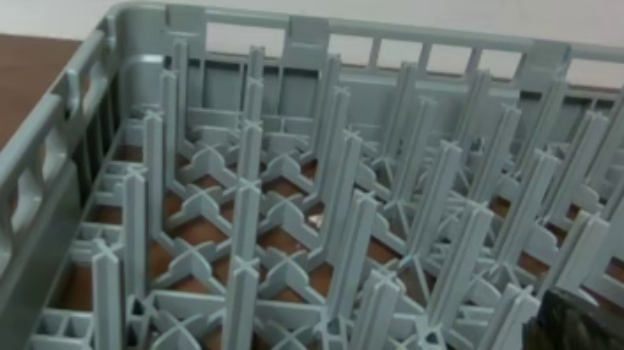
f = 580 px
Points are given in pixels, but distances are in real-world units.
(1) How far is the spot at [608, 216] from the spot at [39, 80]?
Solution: Around 463 millimetres.
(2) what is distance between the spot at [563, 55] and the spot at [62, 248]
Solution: 390 millimetres
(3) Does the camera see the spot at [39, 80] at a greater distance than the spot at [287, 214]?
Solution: yep
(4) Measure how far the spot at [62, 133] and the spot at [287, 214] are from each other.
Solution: Straight line: 148 millimetres.
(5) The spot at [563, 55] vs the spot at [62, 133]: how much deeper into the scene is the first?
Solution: It's 163 millimetres deeper.
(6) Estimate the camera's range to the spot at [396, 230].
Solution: Close to 390 millimetres.
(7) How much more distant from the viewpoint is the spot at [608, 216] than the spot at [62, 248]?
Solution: The spot at [608, 216] is 70 millimetres farther back.
